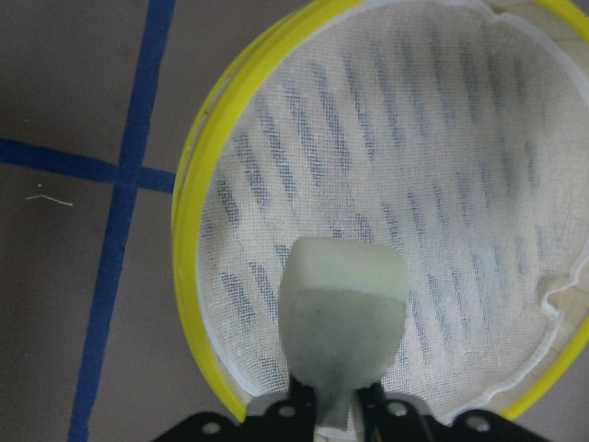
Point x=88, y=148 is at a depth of 0.185 m.
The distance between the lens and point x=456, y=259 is 0.230 m.
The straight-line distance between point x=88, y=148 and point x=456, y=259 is 0.189 m.
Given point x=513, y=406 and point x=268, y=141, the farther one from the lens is point x=513, y=406.
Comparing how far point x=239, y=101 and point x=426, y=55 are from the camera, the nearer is point x=239, y=101.
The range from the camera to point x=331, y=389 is 0.129 m.
